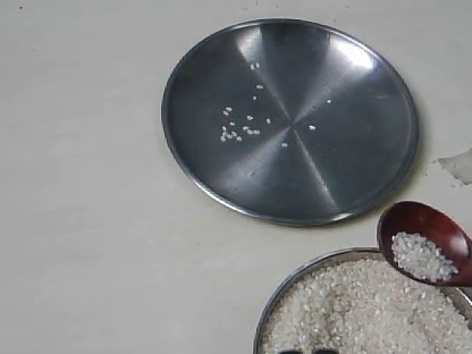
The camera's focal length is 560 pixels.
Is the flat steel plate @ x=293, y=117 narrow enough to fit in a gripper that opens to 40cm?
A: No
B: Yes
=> B
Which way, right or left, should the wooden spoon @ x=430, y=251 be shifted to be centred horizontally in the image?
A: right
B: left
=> B
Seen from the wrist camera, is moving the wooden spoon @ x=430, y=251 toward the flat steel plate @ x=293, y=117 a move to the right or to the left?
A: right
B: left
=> B
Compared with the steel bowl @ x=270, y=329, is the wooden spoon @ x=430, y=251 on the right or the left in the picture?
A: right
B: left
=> A
